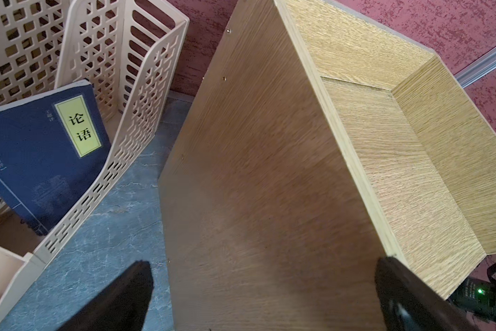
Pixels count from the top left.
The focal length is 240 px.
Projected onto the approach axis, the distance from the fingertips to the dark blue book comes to 18.7 centimetres.
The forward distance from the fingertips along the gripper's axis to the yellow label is 22.0 centimetres.
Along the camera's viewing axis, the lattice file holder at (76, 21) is 25.1 centimetres out.
